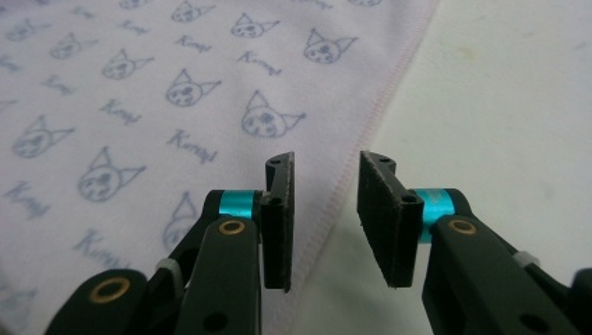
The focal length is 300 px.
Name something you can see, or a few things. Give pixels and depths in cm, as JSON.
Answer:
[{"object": "cloth", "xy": [173, 90], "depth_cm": 17.2}]

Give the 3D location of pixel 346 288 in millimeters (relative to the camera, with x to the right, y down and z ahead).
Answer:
(15, 36, 90)

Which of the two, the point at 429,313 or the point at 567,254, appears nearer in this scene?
the point at 429,313

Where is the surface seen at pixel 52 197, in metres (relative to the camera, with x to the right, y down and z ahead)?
(-0.109, 0.013, 0.135)

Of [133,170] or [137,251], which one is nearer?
[137,251]

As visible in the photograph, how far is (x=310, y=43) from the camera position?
0.578 feet

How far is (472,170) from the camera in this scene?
0.121 meters

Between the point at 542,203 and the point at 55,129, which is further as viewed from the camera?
the point at 55,129

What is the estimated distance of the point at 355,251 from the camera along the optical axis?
0.311ft

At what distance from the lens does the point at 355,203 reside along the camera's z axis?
0.340 feet

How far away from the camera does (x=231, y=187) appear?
12.2cm

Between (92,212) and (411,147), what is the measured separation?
0.450 ft

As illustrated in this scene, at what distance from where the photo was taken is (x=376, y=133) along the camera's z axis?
136 millimetres

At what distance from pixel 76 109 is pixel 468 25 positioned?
228 millimetres

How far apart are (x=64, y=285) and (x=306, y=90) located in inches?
5.12

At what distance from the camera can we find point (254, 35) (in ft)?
0.613

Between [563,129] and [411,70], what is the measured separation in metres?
0.069

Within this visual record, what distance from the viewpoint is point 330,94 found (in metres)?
0.153
